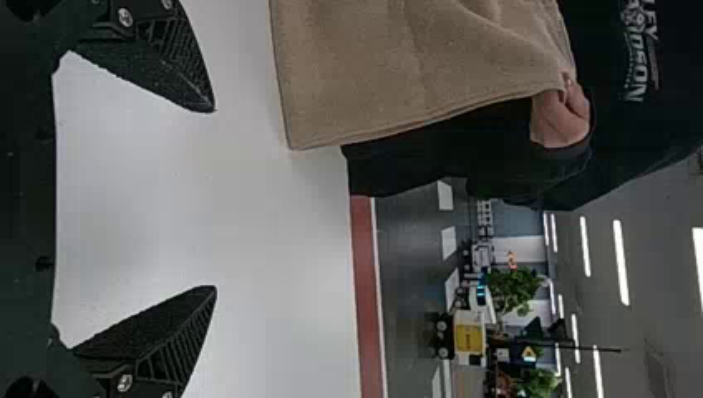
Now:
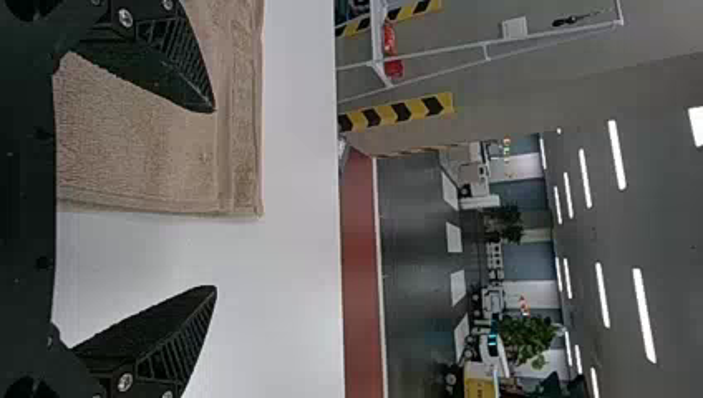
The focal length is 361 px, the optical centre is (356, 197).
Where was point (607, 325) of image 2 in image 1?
[588, 274]
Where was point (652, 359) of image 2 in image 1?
[625, 302]
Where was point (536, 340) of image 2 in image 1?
[522, 291]
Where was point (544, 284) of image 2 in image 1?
[531, 239]
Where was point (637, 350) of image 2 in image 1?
[613, 296]
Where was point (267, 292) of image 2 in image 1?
[300, 209]
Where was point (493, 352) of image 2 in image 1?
[481, 301]
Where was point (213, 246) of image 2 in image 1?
[266, 172]
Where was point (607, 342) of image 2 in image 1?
[587, 289]
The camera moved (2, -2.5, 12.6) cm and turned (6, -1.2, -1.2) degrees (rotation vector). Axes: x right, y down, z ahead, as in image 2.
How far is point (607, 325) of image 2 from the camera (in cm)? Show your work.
Same point in image 1: (588, 274)
Lens distortion: small
With the camera's turn undone = (588, 274) rotated by (-6, 1.2, 1.2) degrees = (604, 321)
Parallax in y = 321 - 325 = -4 px, too small to triangulate
Depth: about 700.6 cm
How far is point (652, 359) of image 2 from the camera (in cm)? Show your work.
Same point in image 1: (625, 302)
Lens distortion: small
With the camera's turn undone = (625, 302) rotated by (-6, 1.2, 1.2) degrees = (645, 353)
Parallax in x = 645 - 652 = -7 px, too small to triangulate
Depth: about 482.3 cm
